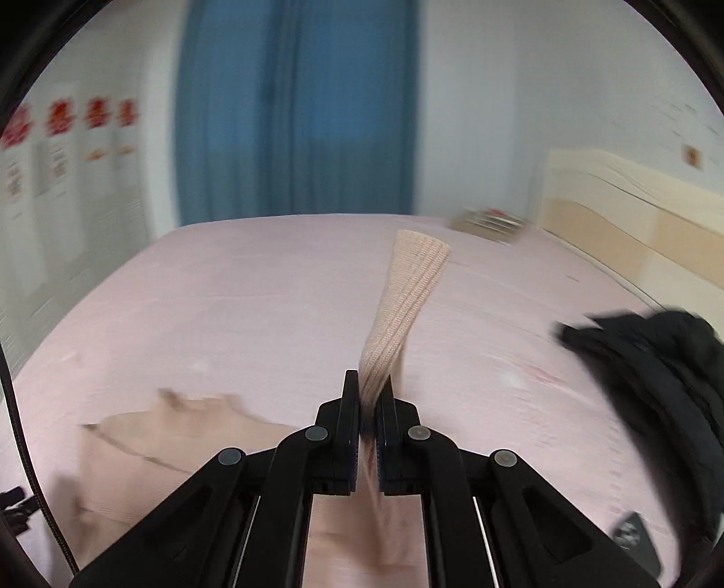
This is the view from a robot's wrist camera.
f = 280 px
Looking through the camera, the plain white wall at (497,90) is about 1.431 m away.
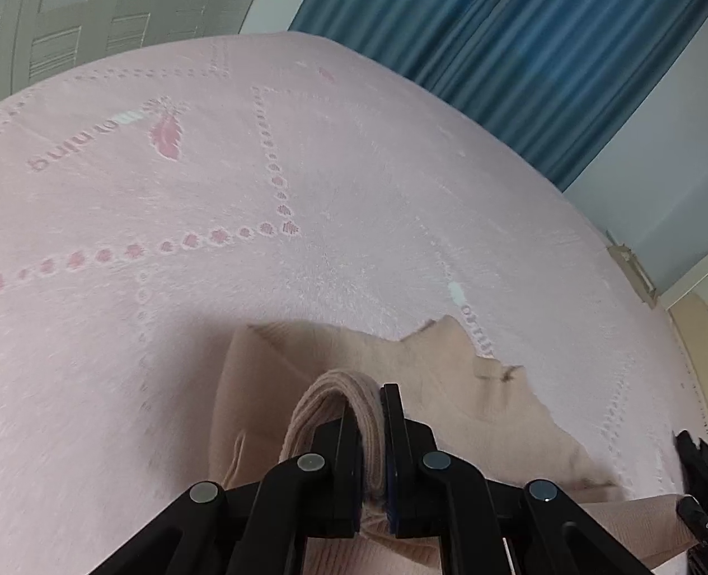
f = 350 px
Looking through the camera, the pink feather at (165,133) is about 0.319 m away.
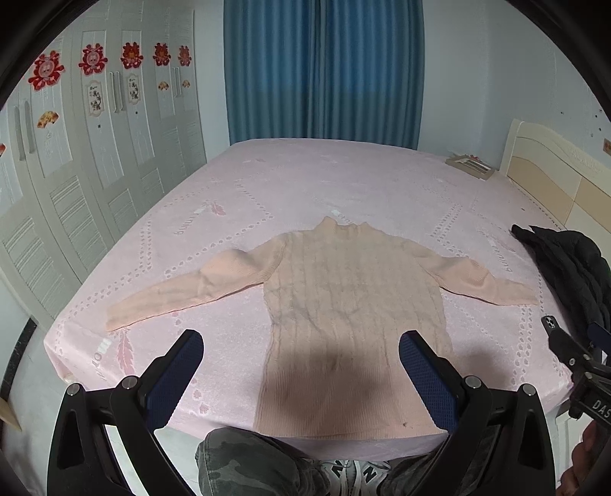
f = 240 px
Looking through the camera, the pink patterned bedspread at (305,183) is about 0.830 m away.
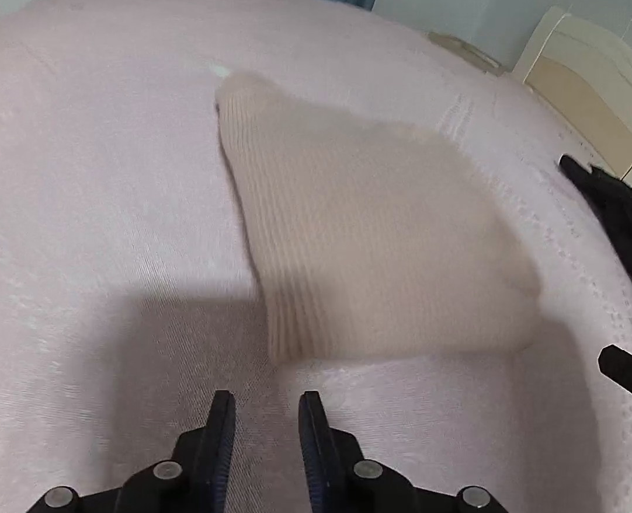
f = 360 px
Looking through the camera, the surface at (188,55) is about 0.449 m away.
